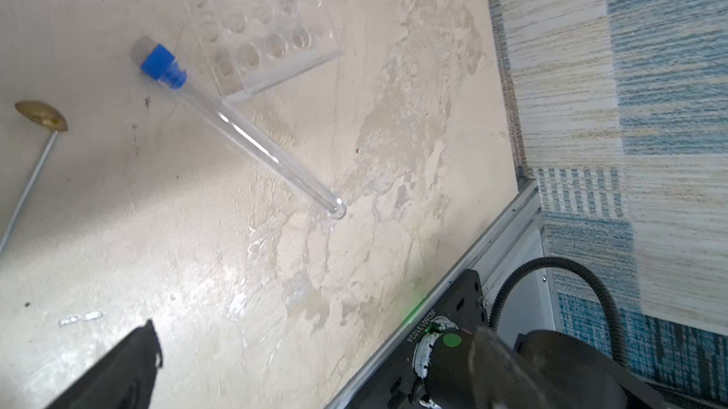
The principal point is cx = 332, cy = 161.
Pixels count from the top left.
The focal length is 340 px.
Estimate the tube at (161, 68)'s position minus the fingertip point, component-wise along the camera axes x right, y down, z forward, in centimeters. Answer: [-7.6, -9.2, 8.1]
